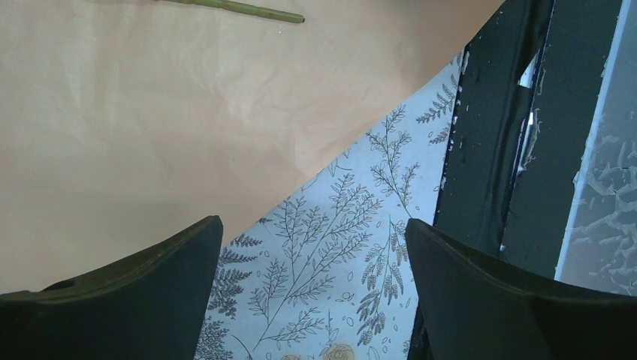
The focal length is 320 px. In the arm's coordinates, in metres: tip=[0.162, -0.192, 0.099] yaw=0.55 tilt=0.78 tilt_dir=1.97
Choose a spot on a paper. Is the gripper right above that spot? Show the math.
Paper: at (182, 106)
Spot straight below the gripper: (298, 196)
Offset right in the image: about -0.079 m
Offset up in the image: about 0.062 m
Image right, in the arm's axes = (cos(yaw), sin(yaw)) = (cos(0.55), sin(0.55)) = (0.853, 0.523)
Image up, in the arm's axes = (-sin(yaw), cos(yaw)) = (-0.523, 0.853)
Move = offset right * image right + offset up * image up = -0.079 * (0.853, 0.523) + 0.062 * (-0.523, 0.853) = (-0.100, 0.012) m
Target = tip + move = (0.162, -0.192) + (-0.100, 0.012) = (0.062, -0.180) m
Distance to move = sqrt((-0.100)^2 + 0.012^2) = 0.101 m
Lined up (within 0.02 m)? 0.101 >= 0.02, so no
